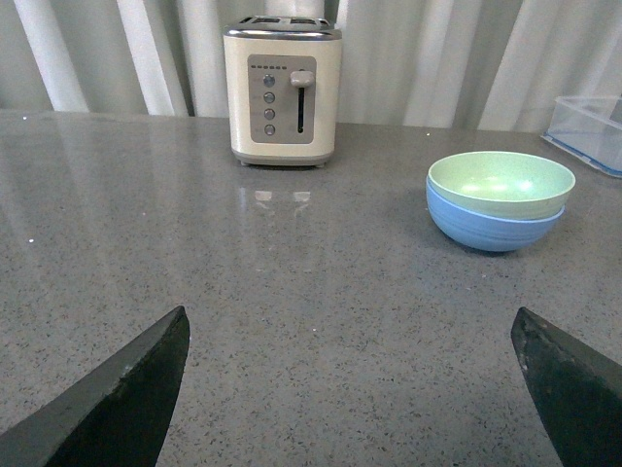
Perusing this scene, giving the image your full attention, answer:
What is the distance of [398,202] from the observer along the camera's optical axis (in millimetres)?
509

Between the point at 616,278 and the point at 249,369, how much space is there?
36.1cm

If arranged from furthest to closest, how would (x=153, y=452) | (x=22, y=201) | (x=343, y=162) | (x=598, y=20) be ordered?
1. (x=598, y=20)
2. (x=343, y=162)
3. (x=22, y=201)
4. (x=153, y=452)

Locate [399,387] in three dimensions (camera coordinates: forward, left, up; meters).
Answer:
(0.265, -0.061, -0.102)

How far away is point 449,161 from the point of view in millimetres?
446

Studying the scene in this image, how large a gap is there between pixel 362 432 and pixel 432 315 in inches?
5.02

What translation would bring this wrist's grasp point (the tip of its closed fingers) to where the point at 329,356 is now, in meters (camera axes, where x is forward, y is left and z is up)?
(0.186, -0.005, -0.066)

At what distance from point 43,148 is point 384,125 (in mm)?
630

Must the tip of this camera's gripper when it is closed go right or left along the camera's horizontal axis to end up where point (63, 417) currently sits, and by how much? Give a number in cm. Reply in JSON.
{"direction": "left", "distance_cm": 4.9}

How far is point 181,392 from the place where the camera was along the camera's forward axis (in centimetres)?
25.9

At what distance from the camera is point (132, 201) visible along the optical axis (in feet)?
1.597

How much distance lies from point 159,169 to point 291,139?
20.1 centimetres

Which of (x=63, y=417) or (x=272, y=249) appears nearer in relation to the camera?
(x=63, y=417)

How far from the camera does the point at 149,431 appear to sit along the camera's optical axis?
0.263 ft

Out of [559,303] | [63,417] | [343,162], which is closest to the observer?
[63,417]

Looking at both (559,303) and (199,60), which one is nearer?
(559,303)

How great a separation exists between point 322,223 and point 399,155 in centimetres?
27.7

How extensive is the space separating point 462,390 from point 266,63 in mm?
430

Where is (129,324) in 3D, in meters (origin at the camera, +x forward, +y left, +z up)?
(0.311, 0.146, -0.069)

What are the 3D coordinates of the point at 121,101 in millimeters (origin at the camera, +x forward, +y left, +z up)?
(815, 399, 291)

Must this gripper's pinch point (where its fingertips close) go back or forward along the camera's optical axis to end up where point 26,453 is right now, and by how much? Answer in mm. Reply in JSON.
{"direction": "back", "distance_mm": 46}

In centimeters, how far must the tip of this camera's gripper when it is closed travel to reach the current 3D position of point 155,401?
4.8

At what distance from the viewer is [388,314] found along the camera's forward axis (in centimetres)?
32.7

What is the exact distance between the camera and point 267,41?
479 millimetres

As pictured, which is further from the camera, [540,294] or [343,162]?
[343,162]

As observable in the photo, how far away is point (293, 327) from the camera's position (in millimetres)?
313

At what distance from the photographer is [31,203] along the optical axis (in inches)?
18.65
